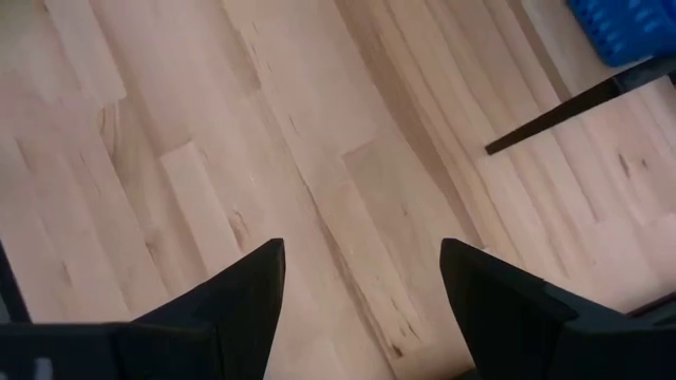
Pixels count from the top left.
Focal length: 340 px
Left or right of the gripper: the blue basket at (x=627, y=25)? From what I can see, right.
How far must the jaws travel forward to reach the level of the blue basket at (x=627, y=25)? Approximately 10.8 centimeters.
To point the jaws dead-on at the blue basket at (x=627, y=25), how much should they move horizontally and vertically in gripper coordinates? Move the gripper 14.7 centimeters right and 7.5 centimeters up.
